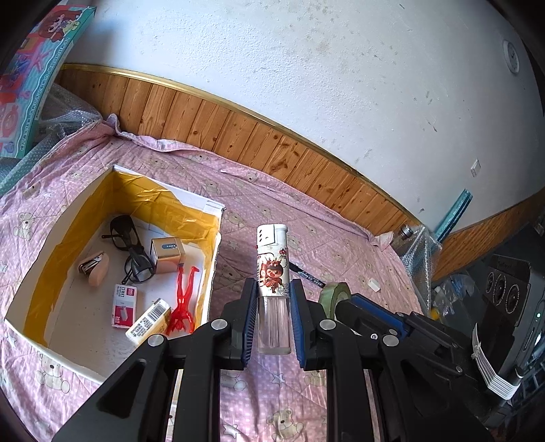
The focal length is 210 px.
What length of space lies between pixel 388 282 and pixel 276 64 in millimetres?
843

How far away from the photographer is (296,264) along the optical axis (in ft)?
1.70

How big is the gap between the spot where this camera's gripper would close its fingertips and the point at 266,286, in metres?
0.02

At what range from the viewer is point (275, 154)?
0.64 meters

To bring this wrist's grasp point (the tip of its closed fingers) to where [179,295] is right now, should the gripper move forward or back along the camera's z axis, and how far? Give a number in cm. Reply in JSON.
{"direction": "forward", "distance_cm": 16.5}

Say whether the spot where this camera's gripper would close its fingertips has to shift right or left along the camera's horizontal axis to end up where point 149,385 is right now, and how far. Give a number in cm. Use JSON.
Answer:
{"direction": "left", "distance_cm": 3.7}

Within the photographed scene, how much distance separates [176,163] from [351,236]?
2.331 ft

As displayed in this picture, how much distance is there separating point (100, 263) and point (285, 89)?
0.62 metres

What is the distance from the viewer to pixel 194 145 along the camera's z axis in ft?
1.94

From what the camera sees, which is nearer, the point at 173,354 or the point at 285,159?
the point at 173,354

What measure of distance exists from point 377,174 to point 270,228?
0.75m

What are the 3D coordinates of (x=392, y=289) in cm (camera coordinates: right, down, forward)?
(46.2, 22.5, 68.8)

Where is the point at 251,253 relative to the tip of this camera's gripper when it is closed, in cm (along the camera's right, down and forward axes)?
(-4.6, 1.7, 33.6)

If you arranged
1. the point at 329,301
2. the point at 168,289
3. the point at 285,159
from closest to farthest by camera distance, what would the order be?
the point at 329,301 → the point at 168,289 → the point at 285,159

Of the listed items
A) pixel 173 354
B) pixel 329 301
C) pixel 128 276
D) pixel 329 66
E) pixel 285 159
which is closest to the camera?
pixel 173 354

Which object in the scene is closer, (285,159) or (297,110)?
(297,110)

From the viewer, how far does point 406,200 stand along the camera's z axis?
32.29 inches

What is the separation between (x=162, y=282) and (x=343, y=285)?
289 mm

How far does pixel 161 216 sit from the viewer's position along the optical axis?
0.35m

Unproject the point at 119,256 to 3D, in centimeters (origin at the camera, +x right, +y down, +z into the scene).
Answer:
(-26.2, 4.4, 28.8)

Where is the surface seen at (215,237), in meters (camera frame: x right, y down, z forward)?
(-0.085, 0.010, 0.304)

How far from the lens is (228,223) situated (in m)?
0.50

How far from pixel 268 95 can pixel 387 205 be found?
65.9cm

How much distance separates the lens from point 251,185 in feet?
2.19

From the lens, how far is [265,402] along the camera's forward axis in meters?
0.24

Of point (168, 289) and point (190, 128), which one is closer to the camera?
point (168, 289)

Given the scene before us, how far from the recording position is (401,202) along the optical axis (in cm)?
82.5
